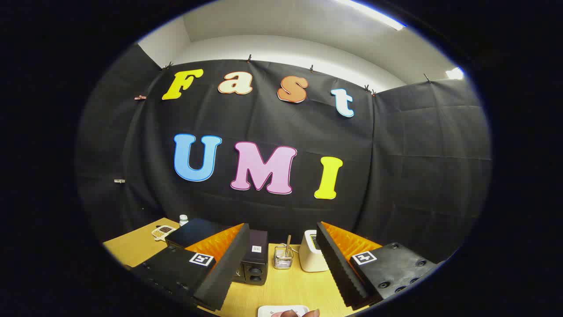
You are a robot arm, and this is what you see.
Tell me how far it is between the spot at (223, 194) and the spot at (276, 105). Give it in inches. 28.2
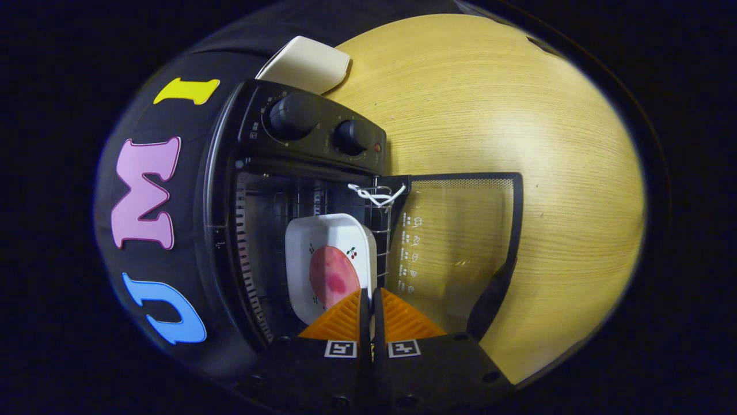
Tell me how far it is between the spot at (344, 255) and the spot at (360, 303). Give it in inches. 2.6
